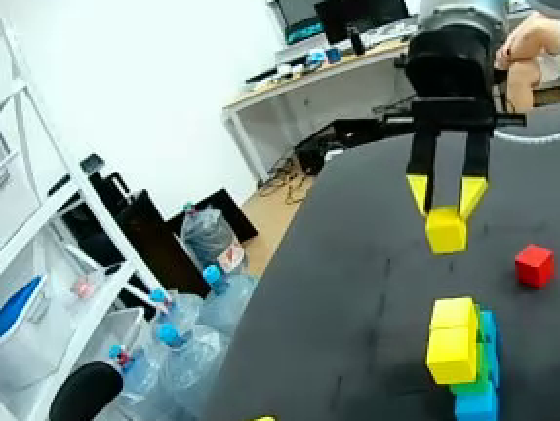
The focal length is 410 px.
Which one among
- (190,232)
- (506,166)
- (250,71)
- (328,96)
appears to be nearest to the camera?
(506,166)

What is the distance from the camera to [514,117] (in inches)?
12.71

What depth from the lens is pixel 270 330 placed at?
52.7 cm

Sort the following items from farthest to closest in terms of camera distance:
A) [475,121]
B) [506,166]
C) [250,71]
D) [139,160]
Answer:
[250,71] > [139,160] > [506,166] > [475,121]

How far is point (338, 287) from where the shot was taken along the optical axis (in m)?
0.532

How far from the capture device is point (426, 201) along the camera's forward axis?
1.147 ft

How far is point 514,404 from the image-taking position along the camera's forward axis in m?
0.271

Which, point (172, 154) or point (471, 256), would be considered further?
point (172, 154)

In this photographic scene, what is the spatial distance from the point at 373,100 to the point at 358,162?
8.801 ft

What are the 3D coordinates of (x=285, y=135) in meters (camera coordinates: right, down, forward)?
(0.029, -0.669, 3.683)

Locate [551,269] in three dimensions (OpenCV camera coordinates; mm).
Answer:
(279, 57, 356)

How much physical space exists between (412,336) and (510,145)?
431mm

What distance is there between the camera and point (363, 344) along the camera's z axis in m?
0.424

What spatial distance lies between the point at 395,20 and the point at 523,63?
1.374 metres

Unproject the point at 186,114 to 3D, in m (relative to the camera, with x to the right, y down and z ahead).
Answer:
(-0.669, -0.654, 2.725)

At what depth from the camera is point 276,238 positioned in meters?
2.474

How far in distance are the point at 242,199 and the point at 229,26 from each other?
138.3 centimetres

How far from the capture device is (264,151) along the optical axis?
3.439 meters

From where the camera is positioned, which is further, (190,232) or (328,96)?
(328,96)

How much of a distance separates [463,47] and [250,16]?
3355 mm

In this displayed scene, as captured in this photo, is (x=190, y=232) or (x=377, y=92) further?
(x=377, y=92)

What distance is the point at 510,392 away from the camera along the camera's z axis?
0.283 meters

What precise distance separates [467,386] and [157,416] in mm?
1275
